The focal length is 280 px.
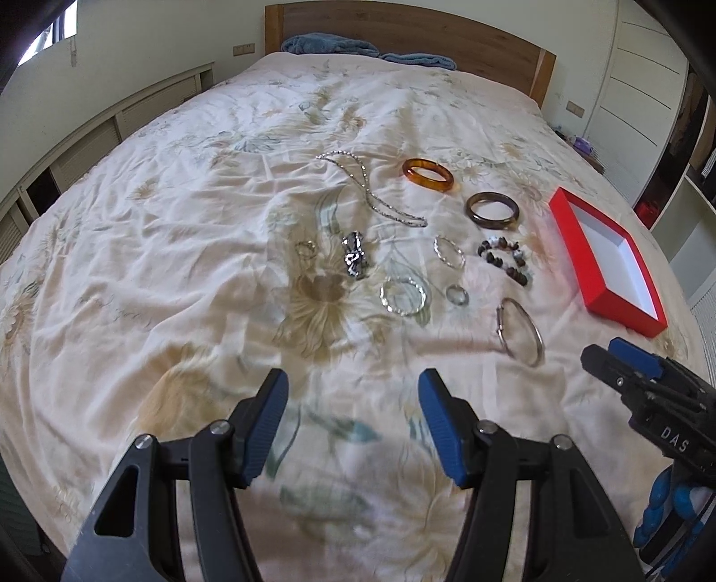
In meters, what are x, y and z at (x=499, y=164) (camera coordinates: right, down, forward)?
(0.265, -0.250, 0.405)

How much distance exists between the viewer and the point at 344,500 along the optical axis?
0.129 m

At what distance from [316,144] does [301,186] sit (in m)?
0.135

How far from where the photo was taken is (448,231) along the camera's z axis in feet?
0.934

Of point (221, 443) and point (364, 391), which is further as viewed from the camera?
point (364, 391)

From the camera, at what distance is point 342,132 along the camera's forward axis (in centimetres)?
41.7

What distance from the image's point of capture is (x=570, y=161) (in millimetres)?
576

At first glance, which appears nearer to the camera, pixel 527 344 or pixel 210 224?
pixel 527 344

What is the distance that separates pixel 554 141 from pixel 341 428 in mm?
1205

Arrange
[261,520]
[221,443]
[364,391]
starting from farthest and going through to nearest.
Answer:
1. [364,391]
2. [261,520]
3. [221,443]

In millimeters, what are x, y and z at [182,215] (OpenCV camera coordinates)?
(-193, -96, 254)

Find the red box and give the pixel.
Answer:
(604,264)

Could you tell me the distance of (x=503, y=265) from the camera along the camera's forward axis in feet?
0.855

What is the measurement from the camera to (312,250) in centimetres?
24.2

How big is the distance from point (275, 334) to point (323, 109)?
21.46 inches

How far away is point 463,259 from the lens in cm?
26.8

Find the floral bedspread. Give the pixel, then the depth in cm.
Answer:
(179,251), 22.1 cm

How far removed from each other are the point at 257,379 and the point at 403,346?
107 millimetres

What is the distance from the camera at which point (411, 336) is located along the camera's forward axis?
0.204m

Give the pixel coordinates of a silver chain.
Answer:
[366,187]
